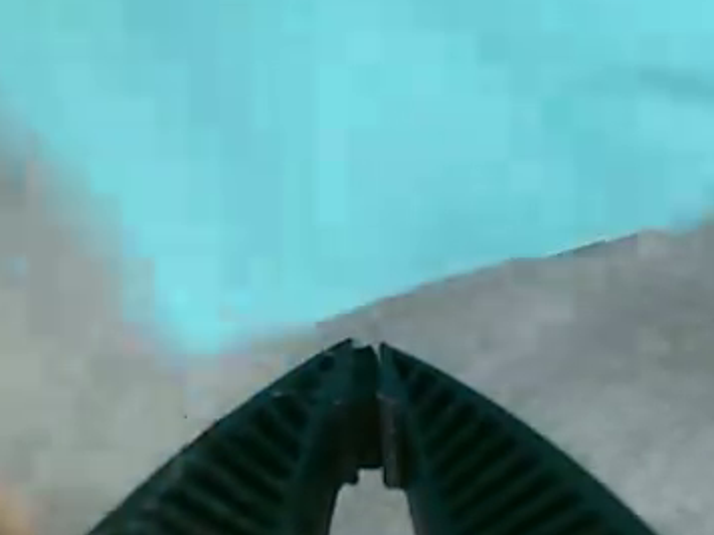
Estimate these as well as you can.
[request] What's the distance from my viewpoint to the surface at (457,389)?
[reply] 120 millimetres.
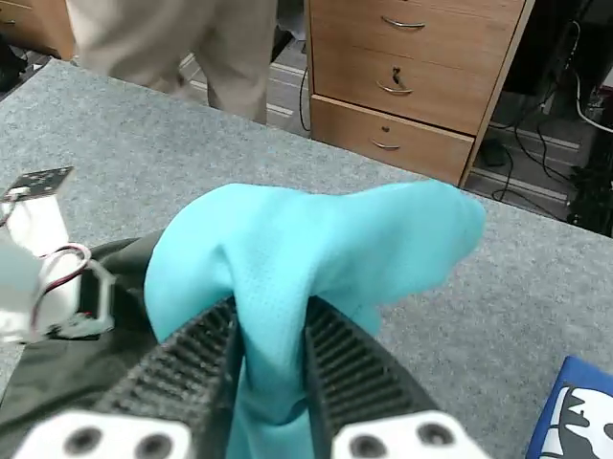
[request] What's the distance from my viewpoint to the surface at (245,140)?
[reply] 506 millimetres.
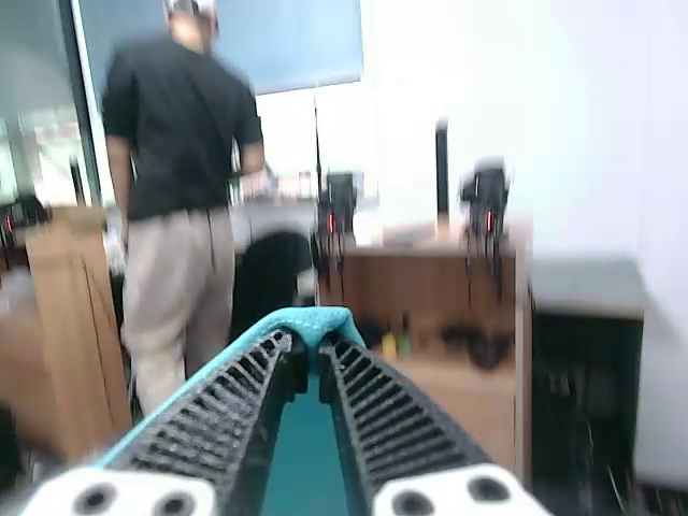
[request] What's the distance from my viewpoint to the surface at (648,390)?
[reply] 1326 millimetres.
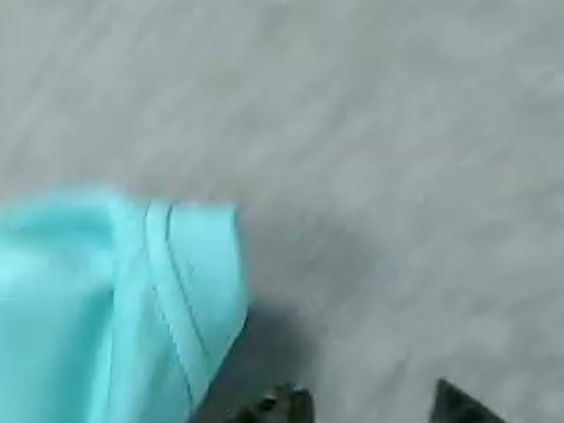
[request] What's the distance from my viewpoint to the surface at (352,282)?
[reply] 295 millimetres.
